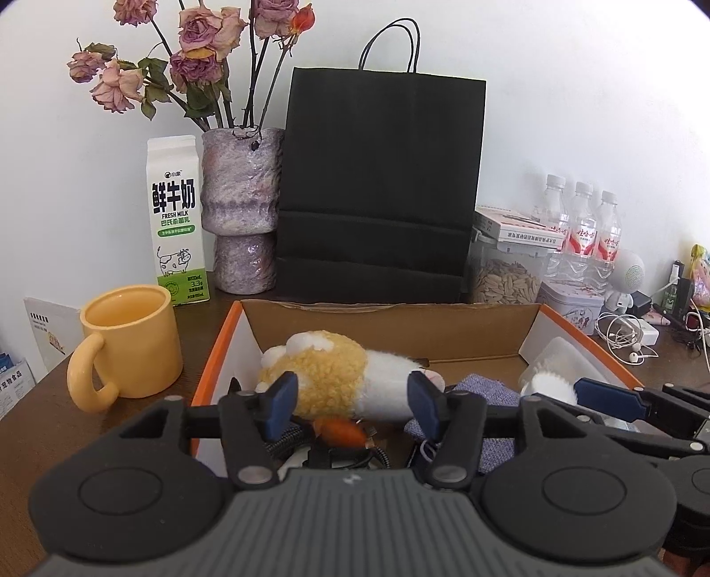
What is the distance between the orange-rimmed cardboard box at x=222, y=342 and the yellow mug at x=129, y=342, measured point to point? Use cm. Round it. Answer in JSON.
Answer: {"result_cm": 9}
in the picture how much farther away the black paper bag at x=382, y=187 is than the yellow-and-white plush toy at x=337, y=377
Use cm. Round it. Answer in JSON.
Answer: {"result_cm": 21}
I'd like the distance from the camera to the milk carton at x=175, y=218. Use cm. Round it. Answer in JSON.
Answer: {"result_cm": 38}
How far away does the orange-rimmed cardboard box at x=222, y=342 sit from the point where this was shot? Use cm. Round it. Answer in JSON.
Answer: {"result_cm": 22}
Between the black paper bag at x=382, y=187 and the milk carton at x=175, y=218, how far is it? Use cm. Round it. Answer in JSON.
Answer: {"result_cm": 27}
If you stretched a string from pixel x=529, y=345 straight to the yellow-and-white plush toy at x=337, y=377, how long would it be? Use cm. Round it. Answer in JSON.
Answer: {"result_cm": 26}
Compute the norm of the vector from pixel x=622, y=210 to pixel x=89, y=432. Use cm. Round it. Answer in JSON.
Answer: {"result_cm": 83}
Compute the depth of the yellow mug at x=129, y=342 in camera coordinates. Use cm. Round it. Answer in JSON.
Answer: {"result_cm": 23}
